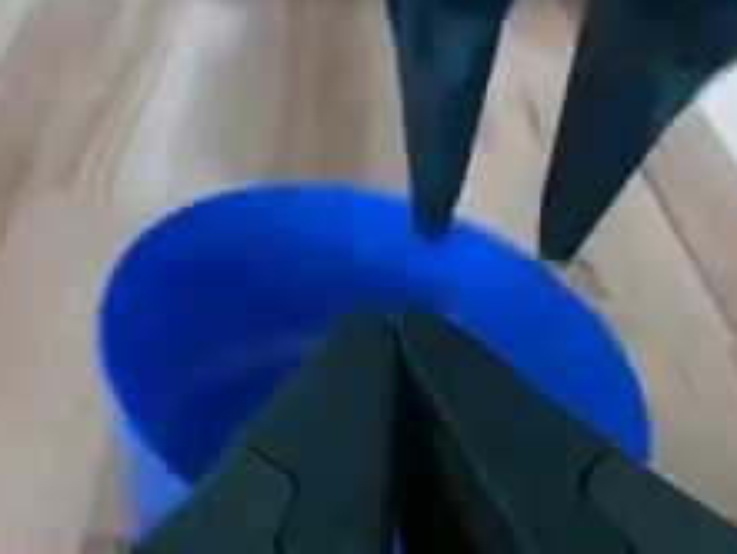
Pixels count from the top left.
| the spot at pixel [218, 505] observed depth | 6.6 cm |
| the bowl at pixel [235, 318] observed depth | 25.8 cm |
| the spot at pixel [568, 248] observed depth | 27.4 cm |
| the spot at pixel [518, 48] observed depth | 50.4 cm |
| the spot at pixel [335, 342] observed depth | 9.6 cm |
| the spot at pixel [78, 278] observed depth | 31.8 cm |
